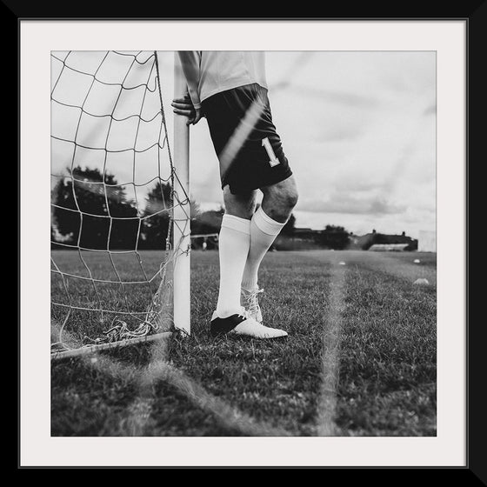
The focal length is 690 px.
From the image, the width of the white soccer cleat @ <243, 327> is estimated at 0.1 m.
Based on the photo, the length of the white soccer cleat @ <243, 327> is estimated at 0.3 m.
Edge to edge, the white knee-high sock @ <232, 263> spans 0.1 m.
